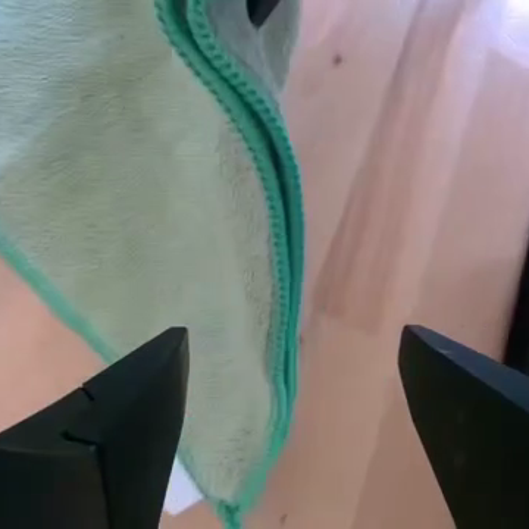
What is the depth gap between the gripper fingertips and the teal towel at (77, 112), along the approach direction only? The teal towel at (77, 112) is 4.9 in ahead.
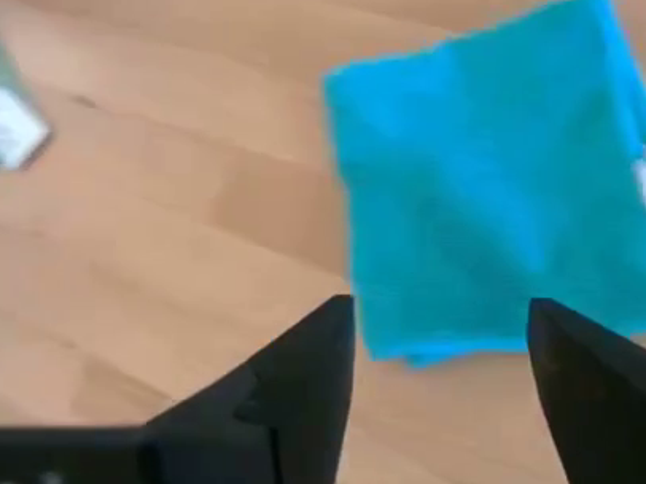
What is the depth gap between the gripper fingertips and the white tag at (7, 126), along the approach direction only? The white tag at (7, 126) is 9.5 in ahead.
